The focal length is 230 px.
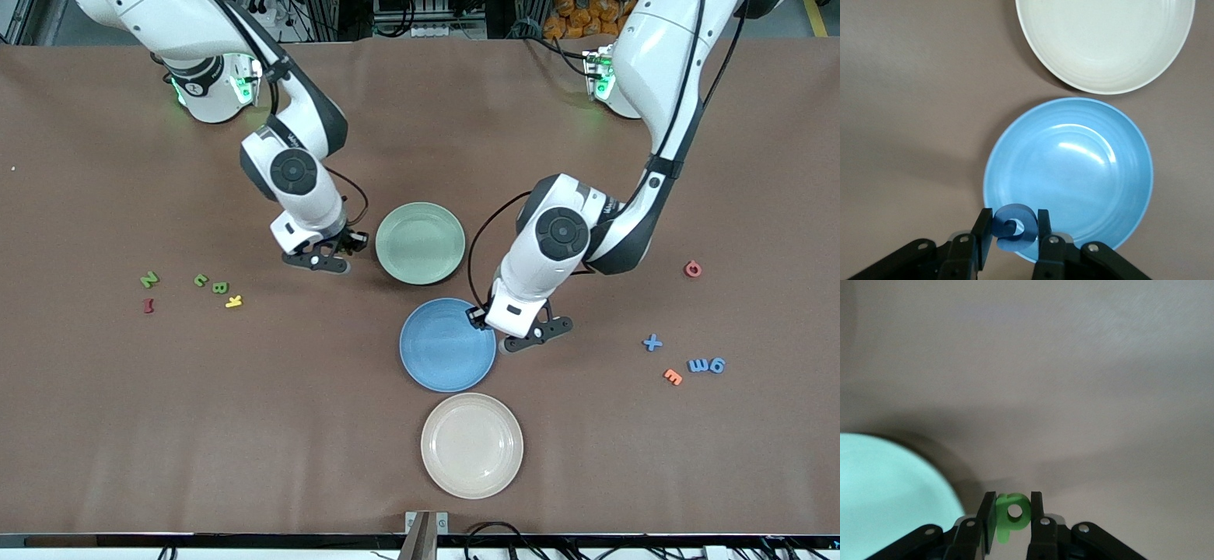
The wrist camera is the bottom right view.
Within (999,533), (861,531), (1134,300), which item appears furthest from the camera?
(861,531)

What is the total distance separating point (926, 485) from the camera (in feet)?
0.703

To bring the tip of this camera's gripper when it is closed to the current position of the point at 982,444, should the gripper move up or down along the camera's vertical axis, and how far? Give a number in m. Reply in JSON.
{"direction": "up", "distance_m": 0.037}

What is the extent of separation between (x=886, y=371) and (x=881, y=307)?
5.4 centimetres

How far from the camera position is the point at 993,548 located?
23.3cm

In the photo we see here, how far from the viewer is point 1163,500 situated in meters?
0.221

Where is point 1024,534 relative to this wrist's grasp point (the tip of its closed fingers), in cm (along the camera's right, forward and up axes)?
(0.7, 6.6, -5.6)

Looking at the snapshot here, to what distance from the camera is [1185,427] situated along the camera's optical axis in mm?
206

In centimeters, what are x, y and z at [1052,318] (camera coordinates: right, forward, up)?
(2.0, 18.9, 8.6)

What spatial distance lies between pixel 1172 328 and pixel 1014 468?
185 millimetres

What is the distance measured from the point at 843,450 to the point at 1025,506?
0.176 meters

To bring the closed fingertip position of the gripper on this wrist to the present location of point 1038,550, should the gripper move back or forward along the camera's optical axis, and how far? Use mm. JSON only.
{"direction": "back", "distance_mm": 75}

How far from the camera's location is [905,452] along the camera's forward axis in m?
0.192

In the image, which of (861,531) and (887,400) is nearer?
(887,400)

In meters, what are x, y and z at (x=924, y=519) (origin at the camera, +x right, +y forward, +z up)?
(-0.103, 0.222, -0.098)

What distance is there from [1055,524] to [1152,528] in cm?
16.9

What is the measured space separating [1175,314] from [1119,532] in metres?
0.210

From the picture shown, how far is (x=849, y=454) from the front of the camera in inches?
8.15

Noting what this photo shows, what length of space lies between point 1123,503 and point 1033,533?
150 millimetres

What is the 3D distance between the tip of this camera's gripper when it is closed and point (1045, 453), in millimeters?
63

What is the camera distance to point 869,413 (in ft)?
0.679

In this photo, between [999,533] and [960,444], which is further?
[960,444]

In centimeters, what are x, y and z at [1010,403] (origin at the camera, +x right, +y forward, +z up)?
(-1.6, 20.4, 1.5)

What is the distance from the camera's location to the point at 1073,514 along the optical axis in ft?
0.737

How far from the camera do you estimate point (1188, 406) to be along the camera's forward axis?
20.2 centimetres

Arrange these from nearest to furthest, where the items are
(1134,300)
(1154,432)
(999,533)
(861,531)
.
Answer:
(999,533)
(1134,300)
(1154,432)
(861,531)

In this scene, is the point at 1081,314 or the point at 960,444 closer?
the point at 1081,314
